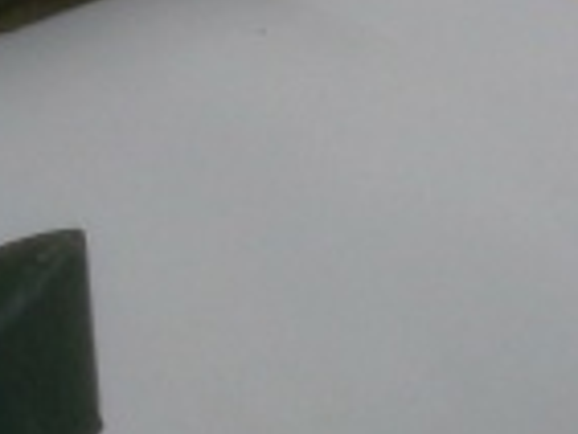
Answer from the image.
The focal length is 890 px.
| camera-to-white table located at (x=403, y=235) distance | 0.308m. |
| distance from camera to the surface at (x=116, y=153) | 0.343m. |
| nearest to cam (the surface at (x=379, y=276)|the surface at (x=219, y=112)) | The surface at (x=379, y=276). |
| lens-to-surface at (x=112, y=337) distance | 0.269m. |
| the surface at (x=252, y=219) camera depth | 0.314m. |
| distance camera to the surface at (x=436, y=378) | 0.257m. |
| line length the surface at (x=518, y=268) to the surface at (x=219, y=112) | 0.141m. |
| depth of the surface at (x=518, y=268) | 0.295m. |
